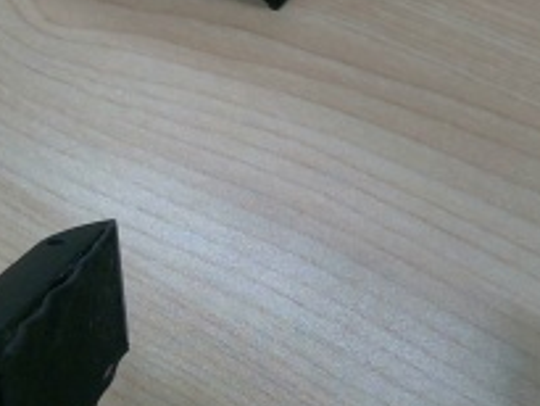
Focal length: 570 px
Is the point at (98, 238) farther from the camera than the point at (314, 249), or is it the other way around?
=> the point at (314, 249)
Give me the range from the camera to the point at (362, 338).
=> 12.4 cm
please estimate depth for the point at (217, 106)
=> 15.8 cm
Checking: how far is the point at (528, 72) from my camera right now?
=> 14.8 cm
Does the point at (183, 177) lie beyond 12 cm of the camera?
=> yes
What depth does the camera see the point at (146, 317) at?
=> 13.5 cm
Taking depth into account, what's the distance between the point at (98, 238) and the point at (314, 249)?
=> 6.0 cm
